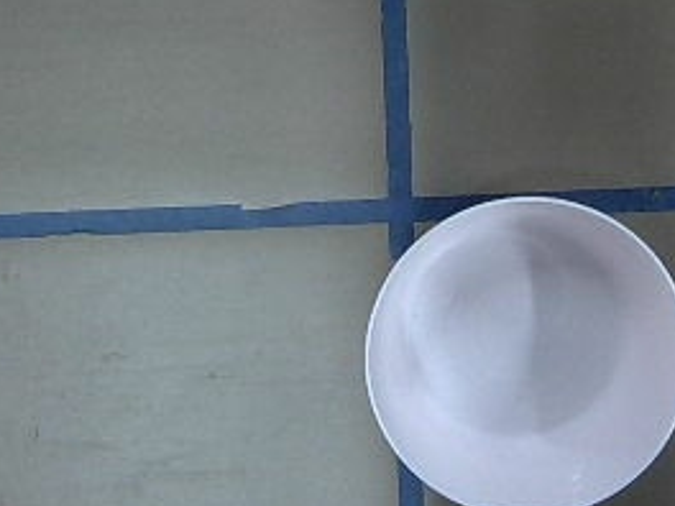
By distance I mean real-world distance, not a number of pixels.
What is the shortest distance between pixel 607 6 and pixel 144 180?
0.195 meters

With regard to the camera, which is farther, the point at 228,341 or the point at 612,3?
the point at 228,341

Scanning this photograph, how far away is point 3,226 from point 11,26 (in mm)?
80

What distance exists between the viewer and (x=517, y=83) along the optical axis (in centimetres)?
46.2

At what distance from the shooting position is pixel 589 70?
1.508 ft

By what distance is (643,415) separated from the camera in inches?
17.67

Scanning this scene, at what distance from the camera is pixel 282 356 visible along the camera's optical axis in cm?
48.4

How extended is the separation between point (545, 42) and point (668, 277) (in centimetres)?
10.4

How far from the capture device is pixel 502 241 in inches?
18.41

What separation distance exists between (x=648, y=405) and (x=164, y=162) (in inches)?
8.23

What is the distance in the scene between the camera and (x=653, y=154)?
464 millimetres

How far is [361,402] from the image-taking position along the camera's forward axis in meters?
0.486

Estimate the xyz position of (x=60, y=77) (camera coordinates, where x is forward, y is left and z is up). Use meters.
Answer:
(0.470, 0.110, 0.070)

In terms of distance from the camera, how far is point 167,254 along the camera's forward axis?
1.573 ft

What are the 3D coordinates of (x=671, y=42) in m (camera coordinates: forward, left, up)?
(0.456, -0.131, 0.083)

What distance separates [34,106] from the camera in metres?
0.472

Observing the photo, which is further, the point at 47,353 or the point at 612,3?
the point at 47,353

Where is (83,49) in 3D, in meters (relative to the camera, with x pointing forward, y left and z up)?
(0.467, 0.101, 0.081)

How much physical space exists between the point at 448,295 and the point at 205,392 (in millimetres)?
106

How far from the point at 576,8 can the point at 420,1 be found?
0.061 meters
